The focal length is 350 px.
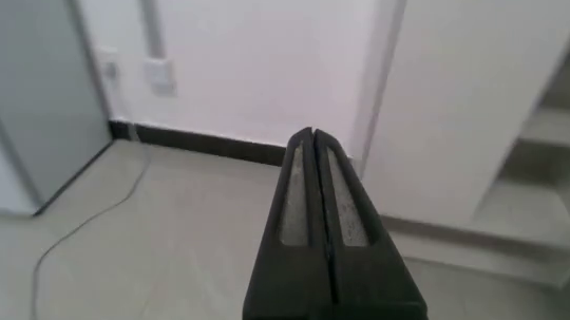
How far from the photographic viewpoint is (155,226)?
741mm

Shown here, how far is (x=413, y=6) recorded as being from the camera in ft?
1.330

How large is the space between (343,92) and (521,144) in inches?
15.42

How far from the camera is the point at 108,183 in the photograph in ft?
2.714

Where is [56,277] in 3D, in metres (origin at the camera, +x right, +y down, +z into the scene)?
(-0.435, 0.223, 0.651)

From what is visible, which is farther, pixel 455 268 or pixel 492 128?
pixel 455 268

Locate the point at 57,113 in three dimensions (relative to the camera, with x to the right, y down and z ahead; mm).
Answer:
(-495, -101, 741)

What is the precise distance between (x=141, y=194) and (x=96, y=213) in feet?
0.333

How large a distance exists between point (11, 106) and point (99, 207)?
26.7 cm

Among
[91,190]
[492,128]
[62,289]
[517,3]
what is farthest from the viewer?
[91,190]

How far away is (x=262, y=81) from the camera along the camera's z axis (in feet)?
2.503

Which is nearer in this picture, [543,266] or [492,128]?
[492,128]

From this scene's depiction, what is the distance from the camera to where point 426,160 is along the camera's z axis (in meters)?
0.542

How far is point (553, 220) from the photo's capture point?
2.086 feet

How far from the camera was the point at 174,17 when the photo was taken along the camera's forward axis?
0.711 metres

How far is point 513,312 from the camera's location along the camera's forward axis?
64.8cm

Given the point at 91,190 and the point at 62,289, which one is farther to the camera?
the point at 91,190

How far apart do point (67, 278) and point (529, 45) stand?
2.725 ft

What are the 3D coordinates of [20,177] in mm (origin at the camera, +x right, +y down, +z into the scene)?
(-530, 36, 683)

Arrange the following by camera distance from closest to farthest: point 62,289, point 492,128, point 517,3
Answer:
point 517,3, point 492,128, point 62,289

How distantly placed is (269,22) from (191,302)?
21.69 inches

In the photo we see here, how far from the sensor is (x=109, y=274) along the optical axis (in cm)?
65.9

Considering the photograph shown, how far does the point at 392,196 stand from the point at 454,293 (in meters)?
0.246
